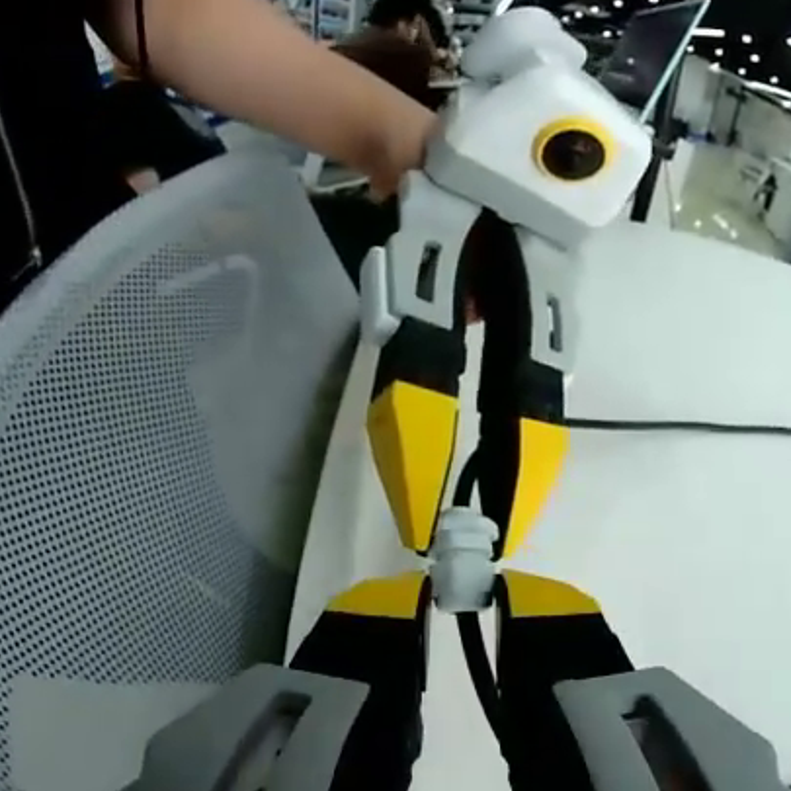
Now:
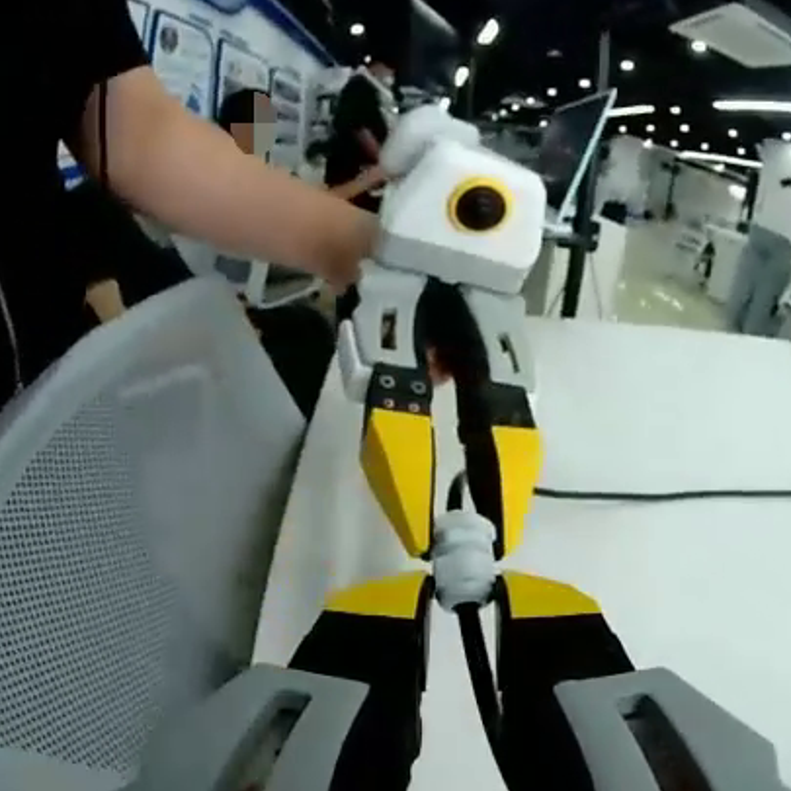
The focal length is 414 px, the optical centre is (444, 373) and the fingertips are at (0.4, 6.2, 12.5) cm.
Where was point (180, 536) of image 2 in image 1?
[221, 443]
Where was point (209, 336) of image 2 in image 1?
[260, 223]
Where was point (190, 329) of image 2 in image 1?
[236, 212]
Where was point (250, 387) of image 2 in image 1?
[307, 276]
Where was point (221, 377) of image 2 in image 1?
[275, 270]
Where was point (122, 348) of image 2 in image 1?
[153, 230]
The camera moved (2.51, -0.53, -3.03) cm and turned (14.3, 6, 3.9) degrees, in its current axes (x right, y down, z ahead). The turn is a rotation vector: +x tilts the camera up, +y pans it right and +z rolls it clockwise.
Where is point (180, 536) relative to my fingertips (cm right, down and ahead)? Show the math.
In image 1: (221, 443)
Lens distortion: too large to triangulate
Estimated depth ≈ 20.2 cm
Right of the camera ≈ -16.2 cm
Down from the camera ≈ 10.0 cm
Offset = (right, down, depth) - fingertips = (-16.2, 10.0, 20.2) - (0.4, 6.2, 12.5) = (-16.6, 3.8, 7.7) cm
Between the fingers? no
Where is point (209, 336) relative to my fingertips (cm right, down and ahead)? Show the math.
In image 1: (260, 223)
Lens distortion: too large to triangulate
Estimated depth ≈ 28.6 cm
Right of the camera ≈ -18.4 cm
Down from the camera ≈ -2.8 cm
Offset = (right, down, depth) - fingertips = (-18.4, -2.8, 28.6) - (0.4, 6.2, 12.5) = (-18.8, -9.0, 16.1) cm
Between the fingers? no
